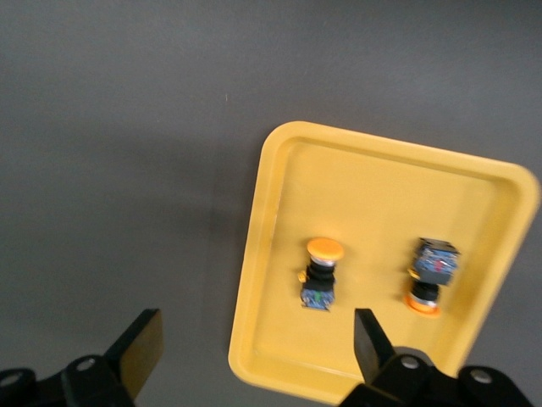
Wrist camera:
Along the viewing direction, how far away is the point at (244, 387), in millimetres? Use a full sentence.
The distance from the camera to the point at (244, 387) is 459 millimeters.
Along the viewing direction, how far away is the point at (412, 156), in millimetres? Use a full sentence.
The distance from the camera to the point at (412, 156) is 311 millimeters.
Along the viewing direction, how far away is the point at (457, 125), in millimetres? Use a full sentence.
The distance from the camera to the point at (457, 125) is 318 millimeters.
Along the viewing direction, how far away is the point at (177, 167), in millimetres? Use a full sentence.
The distance from the camera to the point at (177, 167) is 370 millimeters.
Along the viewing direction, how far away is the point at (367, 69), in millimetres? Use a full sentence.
The distance from the camera to the point at (367, 69) is 314 millimeters.
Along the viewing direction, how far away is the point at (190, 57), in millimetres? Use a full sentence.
The distance from the camera to the point at (190, 57) is 331 millimeters.
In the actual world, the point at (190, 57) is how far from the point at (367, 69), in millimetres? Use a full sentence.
The vector from the point at (190, 57) to the point at (367, 69) has a length of 176 millimeters.
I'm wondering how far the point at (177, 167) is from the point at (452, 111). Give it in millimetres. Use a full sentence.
In the real scene, the point at (452, 111) and the point at (177, 167) are separated by 291 millimeters, point to point.
